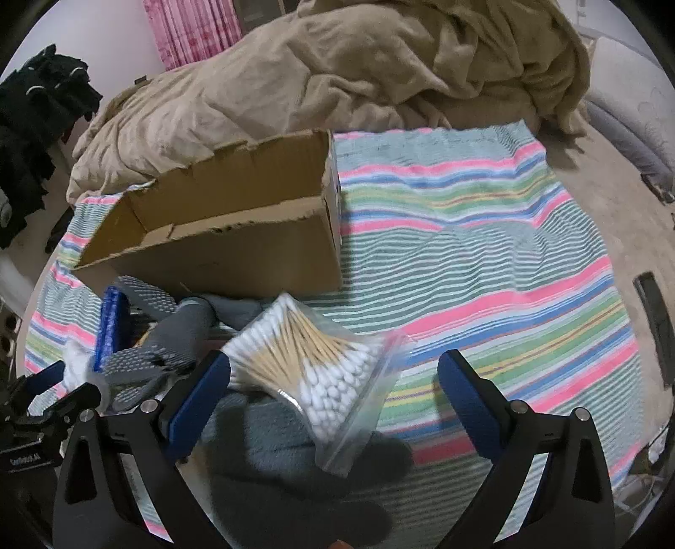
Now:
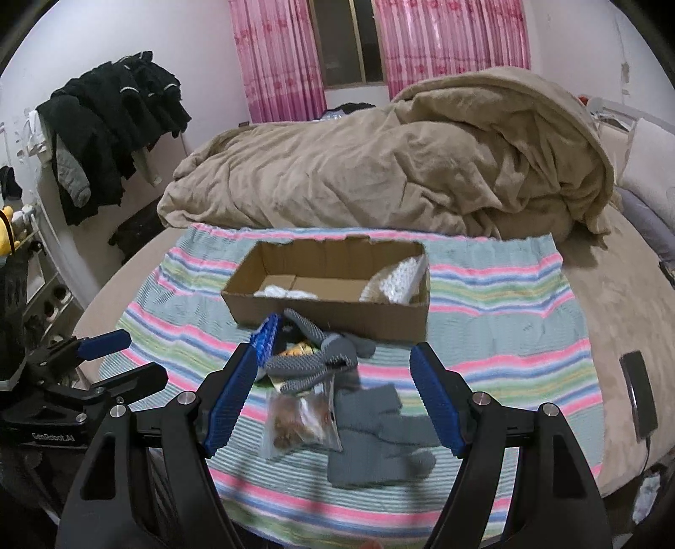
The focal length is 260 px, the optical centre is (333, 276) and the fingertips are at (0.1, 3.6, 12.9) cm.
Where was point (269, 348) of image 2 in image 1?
[108, 341]
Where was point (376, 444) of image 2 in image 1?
[280, 501]
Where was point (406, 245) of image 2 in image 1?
[303, 139]
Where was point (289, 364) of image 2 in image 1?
[122, 366]
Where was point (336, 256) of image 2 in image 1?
[211, 183]
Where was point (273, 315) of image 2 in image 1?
[111, 287]
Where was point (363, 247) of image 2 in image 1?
[239, 158]
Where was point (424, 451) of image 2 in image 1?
[360, 501]
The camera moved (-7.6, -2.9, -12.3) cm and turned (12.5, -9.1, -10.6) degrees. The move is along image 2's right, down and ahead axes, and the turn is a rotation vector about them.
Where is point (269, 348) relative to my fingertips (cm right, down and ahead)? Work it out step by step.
In image 1: (108, 341)
Lens distortion: too large to triangulate
Depth ≈ 27.0 cm
Right of the camera ≈ -7.0 cm
Down from the camera ≈ 7.8 cm
Offset = (right, down, depth) - fingertips = (-7.0, 7.8, 27.0) - (0.1, 3.6, 12.9) = (-7.1, 4.2, 14.1) cm
Between the fingers? no
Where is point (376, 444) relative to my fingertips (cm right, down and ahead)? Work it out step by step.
In image 1: (280, 501)
Lens distortion: too large to triangulate
Depth ≈ 19.2 cm
Right of the camera ≈ 3.7 cm
Down from the camera ≈ 14.7 cm
Offset = (right, down, depth) - fingertips = (3.7, 14.7, 19.2) - (0.1, 3.6, 12.9) = (3.6, 11.1, 6.3) cm
Between the fingers? no
